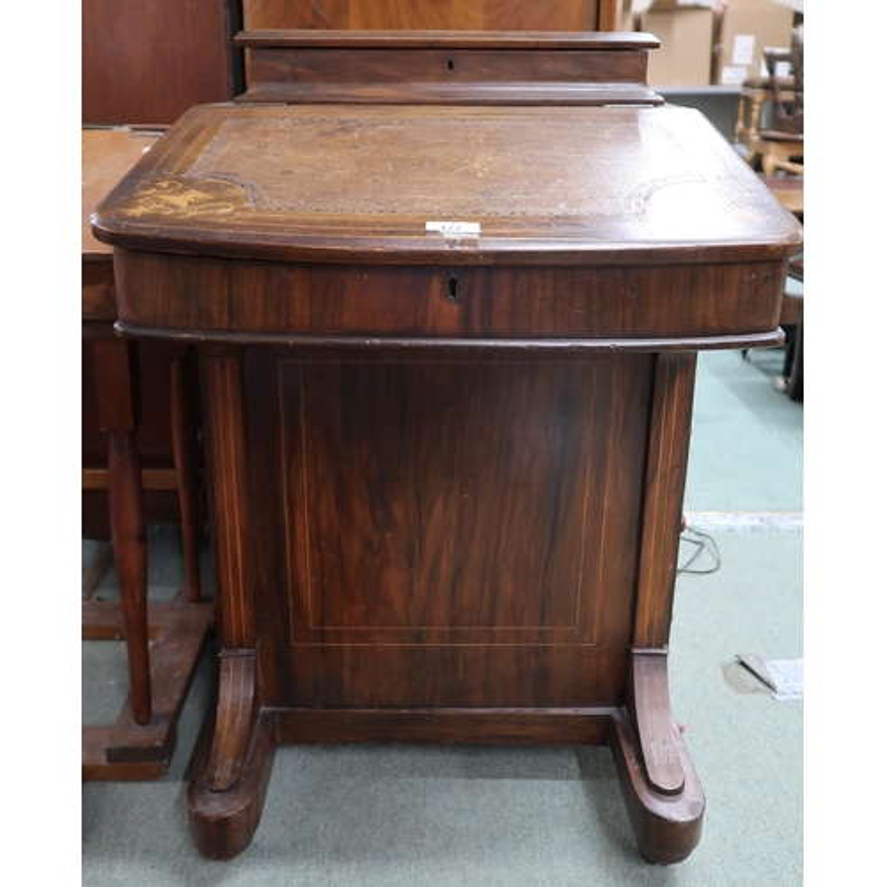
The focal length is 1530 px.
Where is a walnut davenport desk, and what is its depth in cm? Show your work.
Location: (447, 394)
Edges: (447, 32), (455, 742)
Size in pixels = √((455 - 447)² + (742 - 32)²) = 710 px
Physical size ≈ 66.5 cm
Depth = focal length × physical size / size in pixels = 1530 × 66.5 / 710 = 143.3 cm
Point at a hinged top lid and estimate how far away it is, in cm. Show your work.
Location: (444, 185)
Edges: (119, 185), (795, 222)
Size in pixels = √((795 - 119)² + (222 - 185)²) = 677 px
Physical size ≈ 56.0 cm
Depth = focal length × physical size / size in pixels = 1530 × 56.0 / 677 = 126.6 cm
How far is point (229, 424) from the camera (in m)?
1.418
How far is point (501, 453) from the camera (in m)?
1.456
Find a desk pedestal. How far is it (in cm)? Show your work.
Location: (446, 561)
Edges: (215, 554), (673, 568)
Size in pixels = √((673 - 215)² + (568 - 554)²) = 458 px
Physical size ≈ 44.4 cm
Depth = focal length × physical size / size in pixels = 1530 × 44.4 / 458 = 148.3 cm
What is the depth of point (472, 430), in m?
1.448
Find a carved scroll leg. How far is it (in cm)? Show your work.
Location: (238, 676)
Edges: (227, 350), (235, 854)
Size in pixels = √((235 - 227)² + (854 - 350)²) = 504 px
Physical size ≈ 47.8 cm
Depth = focal length × physical size / size in pixels = 1530 × 47.8 / 504 = 145.1 cm
